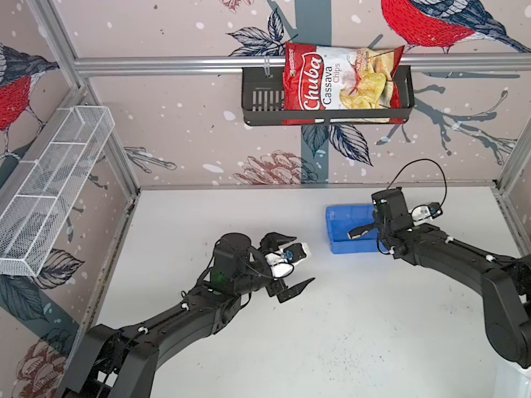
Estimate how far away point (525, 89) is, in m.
1.035
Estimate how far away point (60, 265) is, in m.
0.925
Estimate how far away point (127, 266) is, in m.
1.073
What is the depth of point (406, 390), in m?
0.845
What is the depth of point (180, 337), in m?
0.551
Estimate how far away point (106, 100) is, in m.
1.041
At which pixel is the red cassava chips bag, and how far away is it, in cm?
(318, 77), 89.1 cm
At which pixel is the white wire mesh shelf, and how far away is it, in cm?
(27, 231), 72.6 cm
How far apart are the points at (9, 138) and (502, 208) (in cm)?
129.0
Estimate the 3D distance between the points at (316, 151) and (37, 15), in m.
0.746
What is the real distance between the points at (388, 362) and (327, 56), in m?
0.703
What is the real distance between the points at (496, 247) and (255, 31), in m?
0.851
